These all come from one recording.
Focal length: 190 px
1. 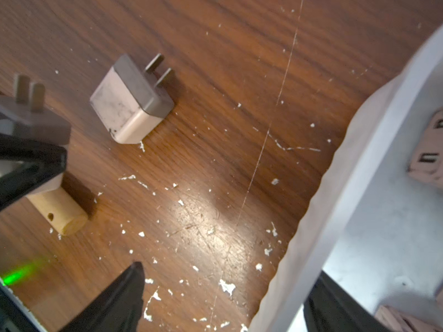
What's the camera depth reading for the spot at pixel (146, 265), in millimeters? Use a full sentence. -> In this image, the depth of the spot at pixel (146, 265) is roughly 159 millimetres.
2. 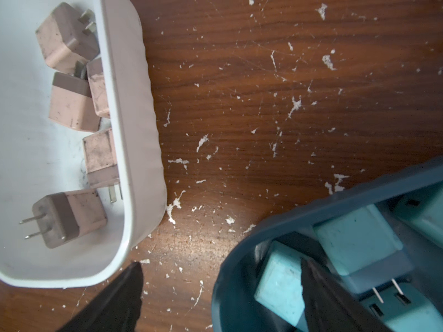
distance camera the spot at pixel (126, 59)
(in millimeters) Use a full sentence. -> Seen from the camera, the spot at pixel (126, 59) lies at a depth of 137 millimetres.
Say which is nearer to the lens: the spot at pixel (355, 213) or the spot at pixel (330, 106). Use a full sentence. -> Of the two, the spot at pixel (355, 213) and the spot at pixel (330, 106), the one nearest the camera is the spot at pixel (355, 213).
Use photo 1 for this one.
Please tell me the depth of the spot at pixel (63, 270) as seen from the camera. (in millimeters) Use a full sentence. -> The spot at pixel (63, 270) lies at roughly 179 millimetres from the camera.
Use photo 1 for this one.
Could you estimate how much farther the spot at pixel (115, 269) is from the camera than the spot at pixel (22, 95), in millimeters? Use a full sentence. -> Seen from the camera, the spot at pixel (115, 269) lies further off than the spot at pixel (22, 95) by about 66 millimetres.
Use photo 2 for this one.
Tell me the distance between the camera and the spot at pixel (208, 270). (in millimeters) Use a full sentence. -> Looking through the camera, the spot at pixel (208, 270) is about 175 millimetres away.
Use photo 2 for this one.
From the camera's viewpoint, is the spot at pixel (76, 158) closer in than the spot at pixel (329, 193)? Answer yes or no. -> No.
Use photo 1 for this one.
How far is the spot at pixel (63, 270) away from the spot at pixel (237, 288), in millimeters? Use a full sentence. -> In the real scene, the spot at pixel (63, 270) and the spot at pixel (237, 288) are separated by 176 millimetres, point to point.
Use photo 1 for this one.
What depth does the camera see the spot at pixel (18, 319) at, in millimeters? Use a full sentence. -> Measured from the camera, the spot at pixel (18, 319) is 195 millimetres away.
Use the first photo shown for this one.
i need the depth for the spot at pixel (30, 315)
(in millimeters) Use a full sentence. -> The camera is separated from the spot at pixel (30, 315) by 194 millimetres.
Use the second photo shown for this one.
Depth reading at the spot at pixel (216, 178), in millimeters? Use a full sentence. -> The range from the camera to the spot at pixel (216, 178) is 172 millimetres.
